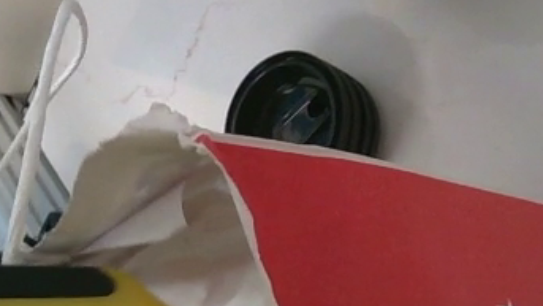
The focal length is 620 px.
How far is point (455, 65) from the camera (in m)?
0.36
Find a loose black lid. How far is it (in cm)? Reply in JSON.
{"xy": [303, 102], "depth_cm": 38.1}
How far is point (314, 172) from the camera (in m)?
0.12
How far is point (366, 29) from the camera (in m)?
0.40
